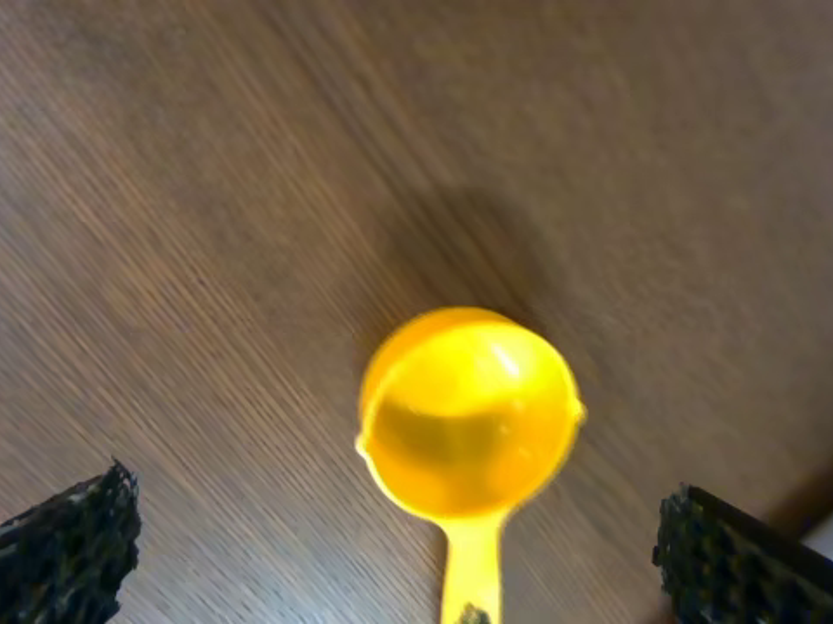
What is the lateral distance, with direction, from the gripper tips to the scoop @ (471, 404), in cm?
About 2.2 cm right.
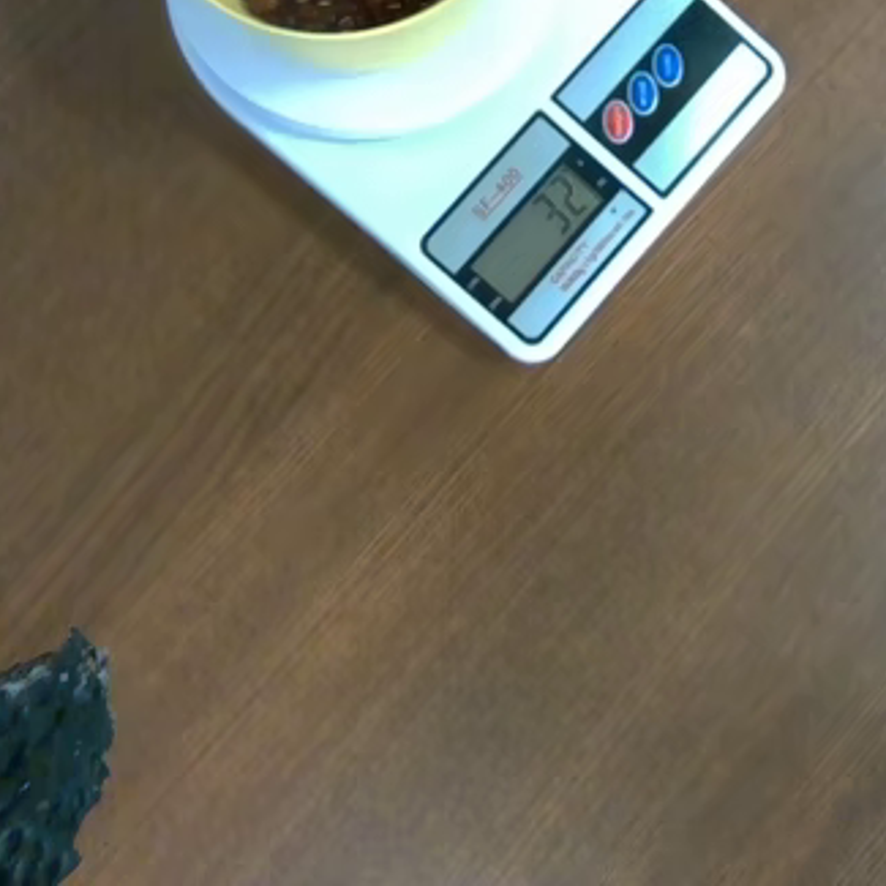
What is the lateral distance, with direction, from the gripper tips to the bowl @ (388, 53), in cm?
About 4.5 cm left.
